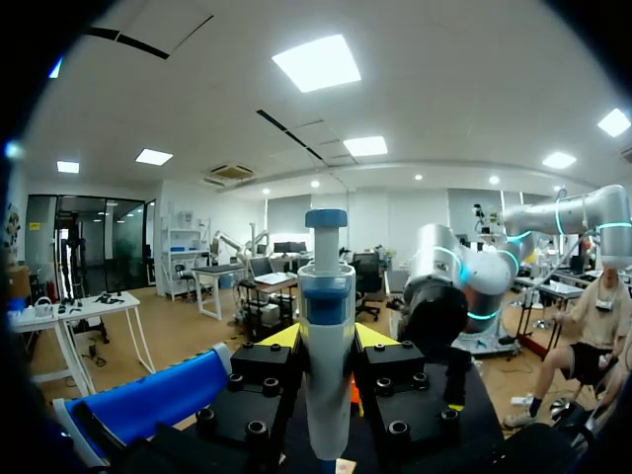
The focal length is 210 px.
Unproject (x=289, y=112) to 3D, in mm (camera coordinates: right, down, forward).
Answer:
(-412, -1546, 2020)

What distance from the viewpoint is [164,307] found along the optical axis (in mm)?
2888

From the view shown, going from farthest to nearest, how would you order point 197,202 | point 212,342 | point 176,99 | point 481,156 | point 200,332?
point 197,202, point 481,156, point 200,332, point 212,342, point 176,99

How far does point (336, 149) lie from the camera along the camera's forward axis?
10.265 feet

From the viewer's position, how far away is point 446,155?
2.91 m

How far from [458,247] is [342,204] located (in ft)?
17.14

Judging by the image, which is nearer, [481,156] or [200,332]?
[200,332]

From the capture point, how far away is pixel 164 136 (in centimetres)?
195.1

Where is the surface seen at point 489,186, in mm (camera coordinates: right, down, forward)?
(3953, -1471, 3780)

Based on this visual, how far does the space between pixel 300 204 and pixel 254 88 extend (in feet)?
14.35

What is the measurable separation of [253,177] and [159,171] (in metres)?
2.18

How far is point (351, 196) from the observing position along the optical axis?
210.85 inches

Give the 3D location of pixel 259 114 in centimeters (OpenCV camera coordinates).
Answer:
(-74.6, -148.9, 192.1)

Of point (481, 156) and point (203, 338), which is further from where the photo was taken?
point (481, 156)

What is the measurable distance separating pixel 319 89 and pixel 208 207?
167.14 inches

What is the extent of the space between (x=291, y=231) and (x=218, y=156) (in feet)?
10.85

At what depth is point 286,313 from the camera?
2752 mm

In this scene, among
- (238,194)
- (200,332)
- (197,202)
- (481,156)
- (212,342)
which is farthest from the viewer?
(238,194)

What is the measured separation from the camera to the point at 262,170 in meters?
3.94

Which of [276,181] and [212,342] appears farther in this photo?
[276,181]

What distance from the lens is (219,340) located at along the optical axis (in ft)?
6.99

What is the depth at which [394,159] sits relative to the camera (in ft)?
11.18

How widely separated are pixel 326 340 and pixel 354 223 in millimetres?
5342
